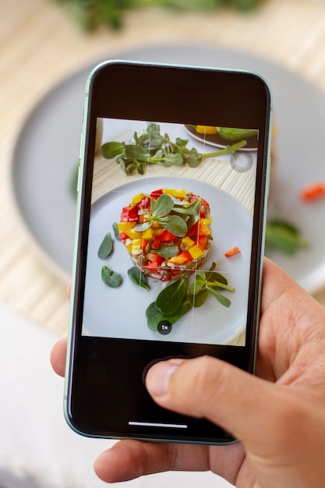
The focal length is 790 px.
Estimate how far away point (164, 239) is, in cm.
31.5
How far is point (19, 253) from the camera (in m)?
0.437
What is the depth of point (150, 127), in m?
0.320
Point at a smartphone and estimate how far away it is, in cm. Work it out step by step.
Location: (164, 238)
Opposite edges: (133, 437), (189, 69)
Size in the image = √((189 - 133)² + (437 - 69)²) = 372 px
True size ≈ 14.8 cm
Depth = focal length × true size / size in the image = 790 × 14.8 / 372 = 31.4 cm
